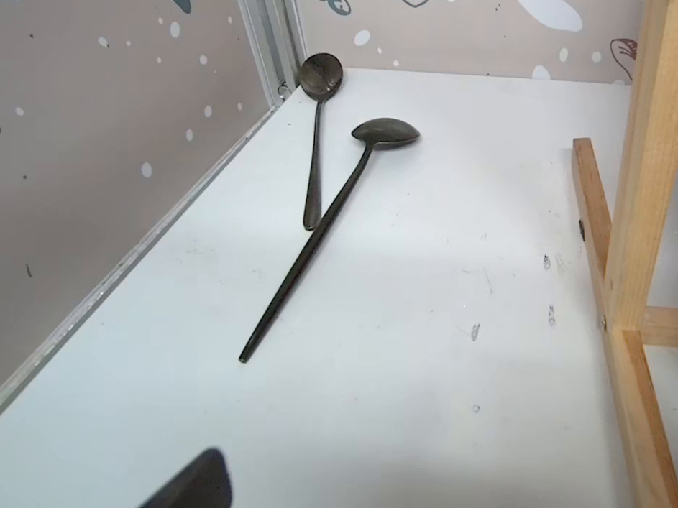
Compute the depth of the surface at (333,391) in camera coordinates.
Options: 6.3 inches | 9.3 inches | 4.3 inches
9.3 inches
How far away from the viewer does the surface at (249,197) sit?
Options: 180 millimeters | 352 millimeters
352 millimeters
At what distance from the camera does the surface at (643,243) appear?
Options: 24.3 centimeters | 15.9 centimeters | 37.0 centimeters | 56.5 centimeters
15.9 centimeters
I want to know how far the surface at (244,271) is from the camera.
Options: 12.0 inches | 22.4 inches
12.0 inches
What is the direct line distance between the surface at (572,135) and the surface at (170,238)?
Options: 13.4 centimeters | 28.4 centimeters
28.4 centimeters
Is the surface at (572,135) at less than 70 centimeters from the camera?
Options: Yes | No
Yes
